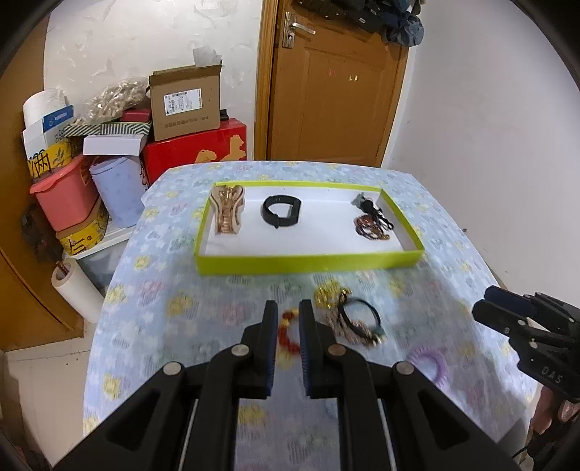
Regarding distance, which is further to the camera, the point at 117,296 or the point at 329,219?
the point at 329,219

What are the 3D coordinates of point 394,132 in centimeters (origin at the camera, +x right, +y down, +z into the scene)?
(73.5, -79.4, 123.9)

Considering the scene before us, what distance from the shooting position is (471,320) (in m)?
0.212

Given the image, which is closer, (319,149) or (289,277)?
(289,277)

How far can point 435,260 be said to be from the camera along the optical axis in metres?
0.286

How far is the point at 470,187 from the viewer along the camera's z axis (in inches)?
35.63

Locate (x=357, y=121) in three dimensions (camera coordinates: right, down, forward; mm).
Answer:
(401, -722, 1073)

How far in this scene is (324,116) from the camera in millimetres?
976

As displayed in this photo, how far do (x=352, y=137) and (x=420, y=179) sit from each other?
53.4 centimetres

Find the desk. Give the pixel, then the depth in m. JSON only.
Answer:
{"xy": [417, 188], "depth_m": 0.445}

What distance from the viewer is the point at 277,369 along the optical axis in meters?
0.173

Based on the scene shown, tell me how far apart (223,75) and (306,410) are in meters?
1.022

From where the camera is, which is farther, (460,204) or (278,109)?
(460,204)

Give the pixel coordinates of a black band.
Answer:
(281, 211)

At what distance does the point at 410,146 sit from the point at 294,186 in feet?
4.336

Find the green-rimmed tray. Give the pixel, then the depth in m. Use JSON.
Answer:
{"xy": [308, 259], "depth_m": 0.229}

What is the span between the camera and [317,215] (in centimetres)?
32.7

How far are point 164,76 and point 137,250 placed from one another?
60.5 cm

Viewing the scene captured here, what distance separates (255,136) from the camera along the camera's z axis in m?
0.931

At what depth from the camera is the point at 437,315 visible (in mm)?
218
